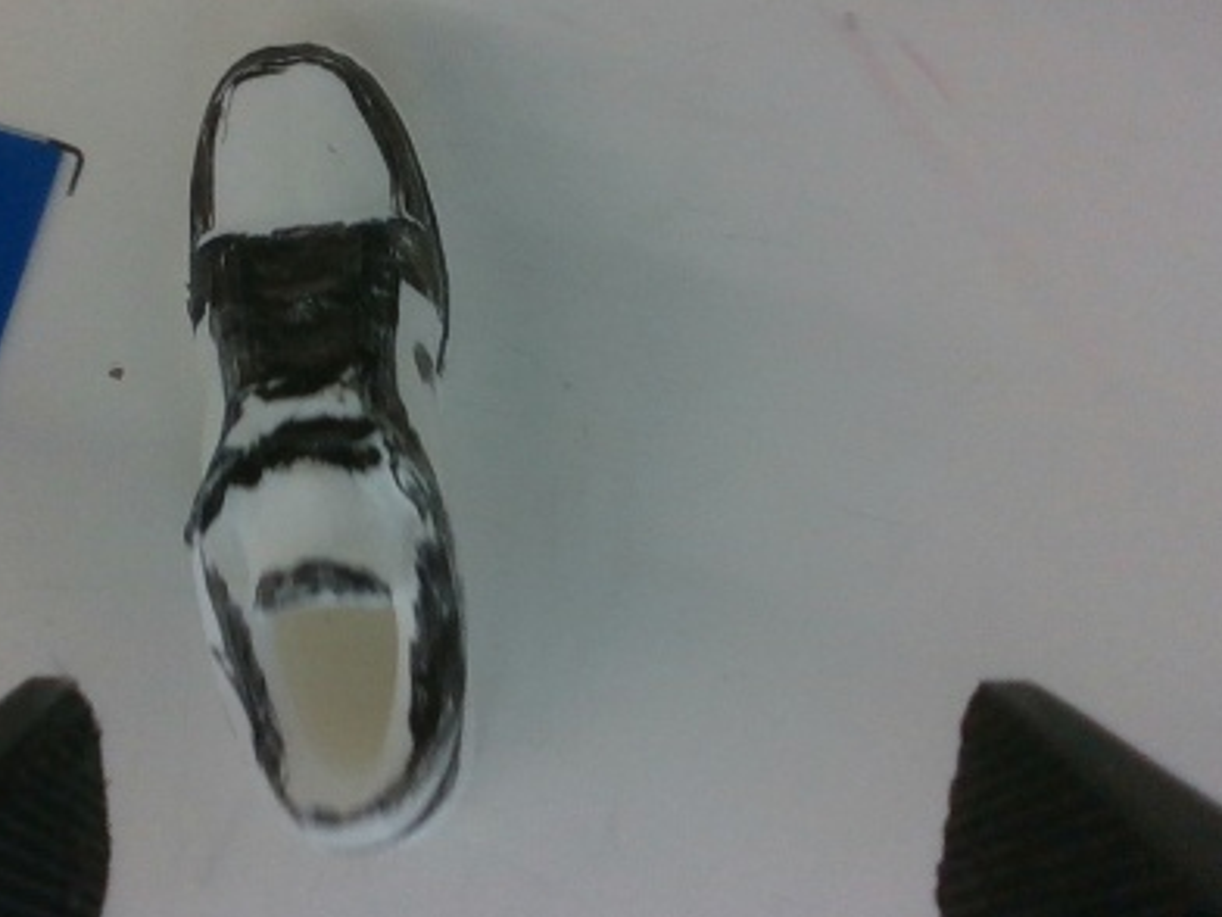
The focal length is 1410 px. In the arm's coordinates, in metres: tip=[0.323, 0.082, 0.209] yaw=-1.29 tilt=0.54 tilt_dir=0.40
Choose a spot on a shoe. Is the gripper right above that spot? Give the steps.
Shoe: pixel (319, 544)
Where the gripper would land: (544, 708)
Gap right in the picture ≈ -0.038 m
Gap up in the picture ≈ 0.029 m
Picture right, in the arm's axes = (cos(yaw), sin(yaw)) = (cos(-1.29), sin(-1.29)) = (0.277, -0.961)
Picture up, in the arm's axes = (-sin(yaw), cos(yaw)) = (0.961, 0.277)
Move = gap right · picture right + gap up · picture up = -0.038 · (0.277, -0.961) + 0.029 · (0.961, 0.277) = (0.017, 0.045) m
Goal = tip + move = (0.323, 0.082) + (0.017, 0.045) = (0.340, 0.127) m
Length of the move = √(0.017² + 0.045²) = 0.048 m
Lined up (within 0.02 m)? 0.048 ≥ 0.02, so no
